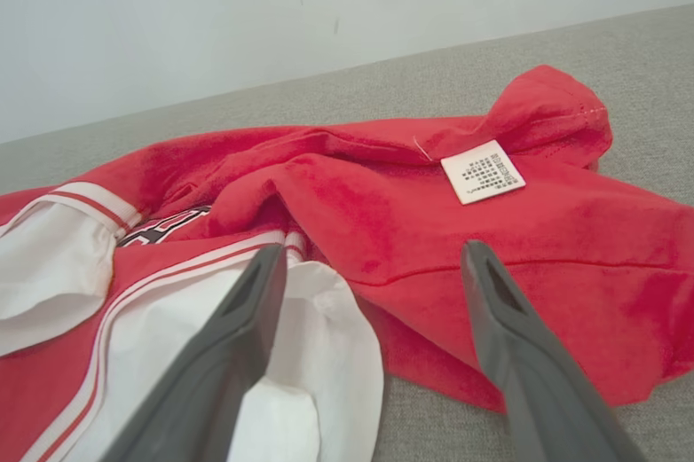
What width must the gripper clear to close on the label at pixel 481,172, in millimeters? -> 27 millimeters
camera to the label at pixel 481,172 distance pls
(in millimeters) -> 184 millimeters
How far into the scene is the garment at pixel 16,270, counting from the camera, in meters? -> 0.196 meters
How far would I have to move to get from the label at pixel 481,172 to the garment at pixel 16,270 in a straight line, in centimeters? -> 21.7 centimeters
